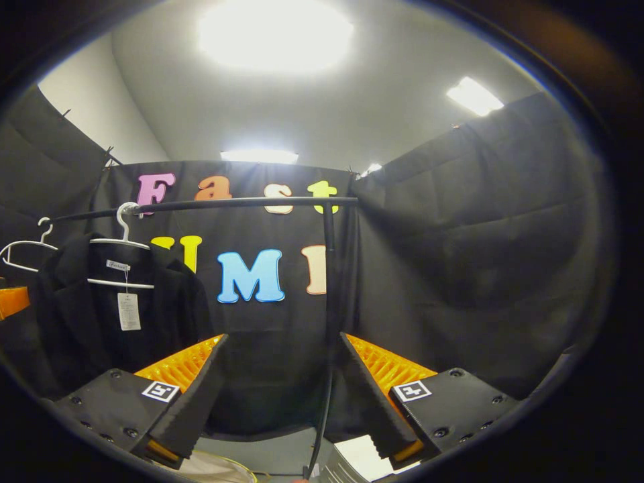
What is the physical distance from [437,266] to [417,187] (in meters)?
0.437

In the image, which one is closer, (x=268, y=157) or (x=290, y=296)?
(x=290, y=296)

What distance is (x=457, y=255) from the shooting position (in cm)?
73.2

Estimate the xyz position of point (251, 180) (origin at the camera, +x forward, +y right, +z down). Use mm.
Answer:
(1252, -428, -438)

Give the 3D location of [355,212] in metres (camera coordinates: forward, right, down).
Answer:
(1.347, 0.219, -0.208)

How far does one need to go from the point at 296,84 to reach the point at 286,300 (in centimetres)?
237.5

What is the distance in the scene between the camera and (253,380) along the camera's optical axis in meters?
0.844

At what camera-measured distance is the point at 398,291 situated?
0.945 meters

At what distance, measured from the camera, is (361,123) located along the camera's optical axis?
2.432 meters

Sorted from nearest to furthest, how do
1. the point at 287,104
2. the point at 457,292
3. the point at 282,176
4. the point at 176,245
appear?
the point at 457,292
the point at 176,245
the point at 282,176
the point at 287,104

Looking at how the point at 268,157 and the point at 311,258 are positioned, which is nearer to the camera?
the point at 311,258

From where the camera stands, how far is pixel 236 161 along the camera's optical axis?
1.277 metres

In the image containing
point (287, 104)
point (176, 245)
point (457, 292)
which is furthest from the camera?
point (287, 104)

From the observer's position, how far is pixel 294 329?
1.007 m

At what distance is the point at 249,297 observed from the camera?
0.992 m

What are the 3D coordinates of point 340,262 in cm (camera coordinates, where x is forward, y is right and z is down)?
(120.2, 10.6, 13.3)

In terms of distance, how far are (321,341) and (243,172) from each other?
124.3cm

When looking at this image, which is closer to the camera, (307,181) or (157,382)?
(157,382)

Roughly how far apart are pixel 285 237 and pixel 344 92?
6.874 feet

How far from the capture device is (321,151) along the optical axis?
301.2 cm

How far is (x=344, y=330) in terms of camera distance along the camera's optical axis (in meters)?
1.062

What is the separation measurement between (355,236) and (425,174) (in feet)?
1.900

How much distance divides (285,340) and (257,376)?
0.893 feet
